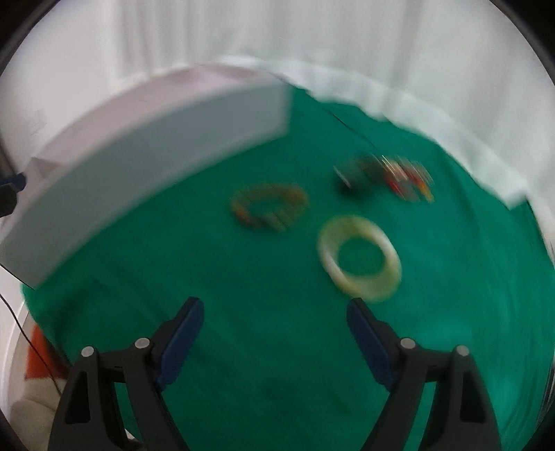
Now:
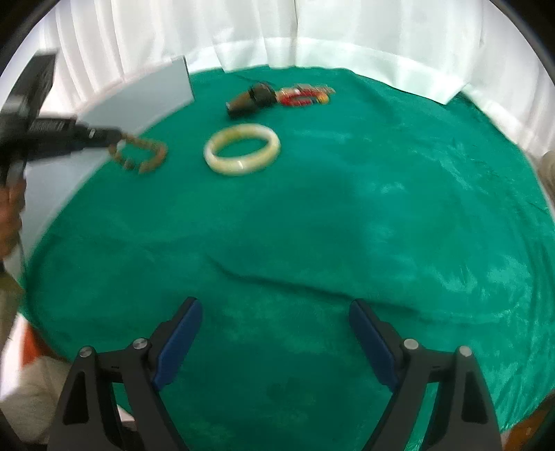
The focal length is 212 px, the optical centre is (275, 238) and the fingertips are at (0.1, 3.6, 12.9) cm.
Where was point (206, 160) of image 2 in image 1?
[327, 267]
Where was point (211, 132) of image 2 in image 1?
[322, 212]
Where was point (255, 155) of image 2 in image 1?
[377, 279]
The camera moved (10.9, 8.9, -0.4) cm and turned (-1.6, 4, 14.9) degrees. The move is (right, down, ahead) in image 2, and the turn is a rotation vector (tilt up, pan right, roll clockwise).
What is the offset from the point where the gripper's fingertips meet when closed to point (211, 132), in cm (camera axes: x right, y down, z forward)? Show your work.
In image 1: (322, 212)
Lens distortion: too large to triangulate
Estimated depth ≈ 24.2 cm
Right of the camera ≈ -8.4 cm
Down from the camera ≈ -13.9 cm
Offset = (right, down, depth) − fingertips = (-8.4, -13.9, 24.2) − (0.1, 3.6, 12.9) = (-8.5, -17.5, 11.3) cm
Would closing now pinch that exact spot? no
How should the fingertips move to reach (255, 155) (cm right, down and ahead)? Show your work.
In image 1: (377, 279)
Lens distortion: too large to triangulate
Estimated depth ≈ 18.7 cm
Right of the camera ≈ -1.9 cm
Down from the camera ≈ -7.8 cm
Offset = (right, down, depth) − fingertips = (-1.9, -7.8, 18.7) − (0.1, 3.6, 12.9) = (-2.0, -11.4, 5.8) cm
Would closing now pinch that exact spot? no
